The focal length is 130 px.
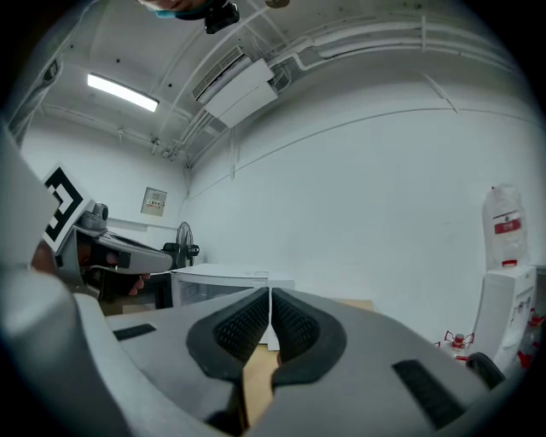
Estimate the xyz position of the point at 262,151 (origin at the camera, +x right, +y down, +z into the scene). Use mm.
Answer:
(-129, -851, 1422)

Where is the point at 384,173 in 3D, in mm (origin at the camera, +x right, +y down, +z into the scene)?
(762, -336, 691)

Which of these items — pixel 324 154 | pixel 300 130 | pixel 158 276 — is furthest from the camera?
pixel 300 130

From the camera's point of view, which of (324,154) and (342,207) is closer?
(342,207)

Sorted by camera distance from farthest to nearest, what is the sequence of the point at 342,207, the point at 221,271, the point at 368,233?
the point at 342,207
the point at 368,233
the point at 221,271

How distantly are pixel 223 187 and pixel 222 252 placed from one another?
2.927ft

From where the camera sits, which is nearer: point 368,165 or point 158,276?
point 158,276

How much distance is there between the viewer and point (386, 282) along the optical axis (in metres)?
0.591

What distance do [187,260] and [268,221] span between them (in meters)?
1.276

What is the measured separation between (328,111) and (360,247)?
4.336ft

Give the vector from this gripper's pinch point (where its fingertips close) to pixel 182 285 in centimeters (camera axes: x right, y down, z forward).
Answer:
(-33.2, 18.3, 29.2)

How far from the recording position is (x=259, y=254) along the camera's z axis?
3.836 feet

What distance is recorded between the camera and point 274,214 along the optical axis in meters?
1.154

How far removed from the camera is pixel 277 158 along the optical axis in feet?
4.140

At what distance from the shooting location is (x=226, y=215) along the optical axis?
1571mm

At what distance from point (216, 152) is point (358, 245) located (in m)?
2.588

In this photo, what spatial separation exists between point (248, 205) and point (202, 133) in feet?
6.279

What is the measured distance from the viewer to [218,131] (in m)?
1.984

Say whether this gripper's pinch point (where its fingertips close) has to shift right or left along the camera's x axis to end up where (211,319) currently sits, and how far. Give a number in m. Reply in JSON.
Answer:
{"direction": "left", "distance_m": 0.025}

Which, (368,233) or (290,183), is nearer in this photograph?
(368,233)

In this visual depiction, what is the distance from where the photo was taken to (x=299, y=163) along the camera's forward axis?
109.9 centimetres

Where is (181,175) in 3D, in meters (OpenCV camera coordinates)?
(-2.106, -1.086, 2.497)

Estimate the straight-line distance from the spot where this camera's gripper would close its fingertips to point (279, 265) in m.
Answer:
0.979

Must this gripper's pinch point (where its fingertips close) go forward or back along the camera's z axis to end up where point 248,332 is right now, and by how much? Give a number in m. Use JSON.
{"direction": "back", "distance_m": 0.035}

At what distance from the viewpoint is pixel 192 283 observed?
1.596 feet

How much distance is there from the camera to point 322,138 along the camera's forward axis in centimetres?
100.2

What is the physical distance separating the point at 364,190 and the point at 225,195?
1558 mm
